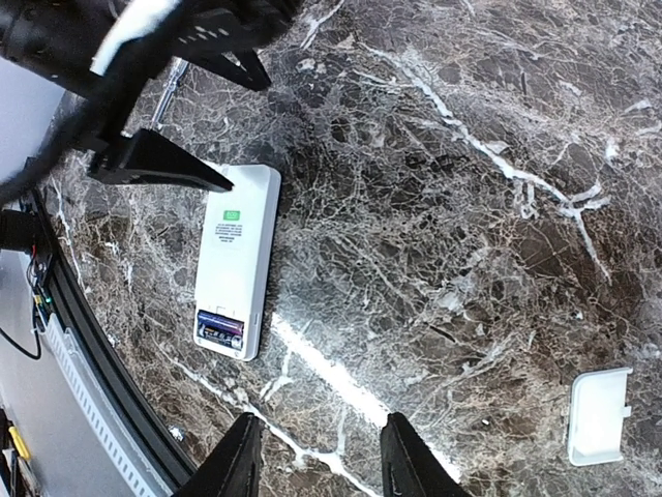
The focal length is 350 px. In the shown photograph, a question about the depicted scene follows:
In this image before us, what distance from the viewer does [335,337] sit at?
0.22 m

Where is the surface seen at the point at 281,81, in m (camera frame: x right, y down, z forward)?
(-0.031, -0.134, 0.260)

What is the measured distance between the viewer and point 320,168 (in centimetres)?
23.7

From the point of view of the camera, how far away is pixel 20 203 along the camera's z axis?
48.8 cm

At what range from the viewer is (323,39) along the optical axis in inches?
9.76

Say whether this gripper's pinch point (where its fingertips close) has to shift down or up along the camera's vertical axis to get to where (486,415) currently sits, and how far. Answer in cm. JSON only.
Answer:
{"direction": "down", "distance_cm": 4.4}

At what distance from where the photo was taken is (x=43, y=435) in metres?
0.41

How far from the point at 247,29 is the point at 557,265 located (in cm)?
18.9

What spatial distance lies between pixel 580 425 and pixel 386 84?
0.25m

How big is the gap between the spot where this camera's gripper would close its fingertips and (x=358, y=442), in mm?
135

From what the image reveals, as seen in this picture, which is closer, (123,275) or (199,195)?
(199,195)

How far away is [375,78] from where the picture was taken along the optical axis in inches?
8.89

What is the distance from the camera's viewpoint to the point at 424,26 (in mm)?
213

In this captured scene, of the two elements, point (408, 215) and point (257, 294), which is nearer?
point (408, 215)

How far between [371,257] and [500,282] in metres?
0.08

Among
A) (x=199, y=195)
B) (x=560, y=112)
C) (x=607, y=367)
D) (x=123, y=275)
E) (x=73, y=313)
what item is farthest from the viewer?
(x=73, y=313)

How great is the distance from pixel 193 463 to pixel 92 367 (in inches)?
7.06

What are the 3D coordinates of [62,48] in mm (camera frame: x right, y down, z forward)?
(-121, -94, 117)

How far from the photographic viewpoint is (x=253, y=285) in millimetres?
231

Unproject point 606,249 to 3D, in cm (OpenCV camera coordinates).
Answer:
(16.1, 0.0, 15.5)

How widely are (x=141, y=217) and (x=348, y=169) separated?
0.21m

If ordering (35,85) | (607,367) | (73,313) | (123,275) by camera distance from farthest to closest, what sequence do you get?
(35,85) → (73,313) → (123,275) → (607,367)

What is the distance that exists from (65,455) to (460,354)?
548 millimetres

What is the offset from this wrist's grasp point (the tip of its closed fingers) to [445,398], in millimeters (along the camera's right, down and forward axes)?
(72, 35, 93)

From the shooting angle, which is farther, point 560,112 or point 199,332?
point 199,332

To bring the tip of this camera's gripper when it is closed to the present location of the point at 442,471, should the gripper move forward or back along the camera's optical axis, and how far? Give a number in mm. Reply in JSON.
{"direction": "back", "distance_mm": 31}

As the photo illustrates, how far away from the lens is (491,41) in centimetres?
19.2
